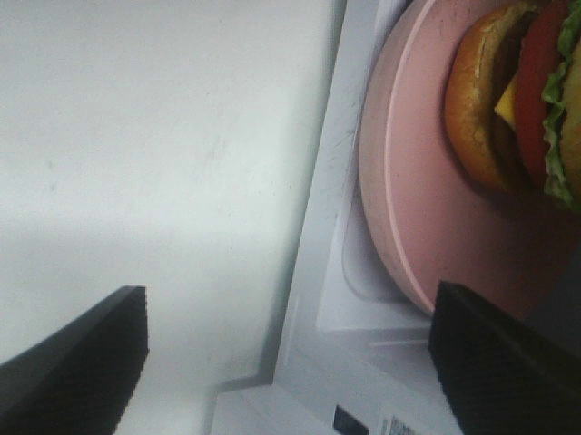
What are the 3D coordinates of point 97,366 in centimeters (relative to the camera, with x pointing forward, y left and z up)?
(9.1, 3.8, -3.3)

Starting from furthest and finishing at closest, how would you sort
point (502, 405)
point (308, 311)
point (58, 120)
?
1. point (308, 311)
2. point (58, 120)
3. point (502, 405)

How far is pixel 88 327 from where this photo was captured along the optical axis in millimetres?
92

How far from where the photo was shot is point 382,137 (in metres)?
0.20

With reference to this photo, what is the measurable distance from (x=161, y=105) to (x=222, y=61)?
0.04 m

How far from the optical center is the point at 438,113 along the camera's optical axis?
256 millimetres

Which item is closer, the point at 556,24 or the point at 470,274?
the point at 556,24

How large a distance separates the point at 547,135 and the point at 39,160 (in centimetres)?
23.0

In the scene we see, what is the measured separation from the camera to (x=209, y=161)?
243 millimetres

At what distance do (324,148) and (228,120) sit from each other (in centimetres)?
5.4

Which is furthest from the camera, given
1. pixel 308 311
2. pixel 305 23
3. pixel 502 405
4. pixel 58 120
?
pixel 305 23

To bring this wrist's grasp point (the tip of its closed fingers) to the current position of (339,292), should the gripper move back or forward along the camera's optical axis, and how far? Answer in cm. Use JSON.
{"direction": "forward", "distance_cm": 11.9}

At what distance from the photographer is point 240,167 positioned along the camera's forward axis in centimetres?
25.3

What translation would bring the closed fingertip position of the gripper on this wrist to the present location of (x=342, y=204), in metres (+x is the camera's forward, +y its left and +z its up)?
(0.110, -0.026, 0.029)

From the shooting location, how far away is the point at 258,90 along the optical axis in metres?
0.25

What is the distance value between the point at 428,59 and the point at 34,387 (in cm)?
23.3

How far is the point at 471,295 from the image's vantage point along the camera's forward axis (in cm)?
10.9

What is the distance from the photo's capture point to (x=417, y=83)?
246 mm

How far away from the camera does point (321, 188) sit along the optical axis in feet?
0.80

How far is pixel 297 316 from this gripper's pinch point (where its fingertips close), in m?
0.13

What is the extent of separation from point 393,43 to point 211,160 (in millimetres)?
109

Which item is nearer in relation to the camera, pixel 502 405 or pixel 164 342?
pixel 502 405

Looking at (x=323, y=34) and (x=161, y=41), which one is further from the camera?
(x=323, y=34)

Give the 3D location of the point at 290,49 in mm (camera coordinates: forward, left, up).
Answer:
(260, 0, 86)

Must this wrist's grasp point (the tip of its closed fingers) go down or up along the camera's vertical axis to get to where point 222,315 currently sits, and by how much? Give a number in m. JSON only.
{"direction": "down", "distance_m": 0.035}

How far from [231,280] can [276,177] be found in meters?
0.07

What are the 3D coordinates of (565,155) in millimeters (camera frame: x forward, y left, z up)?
(208, -125, 20)
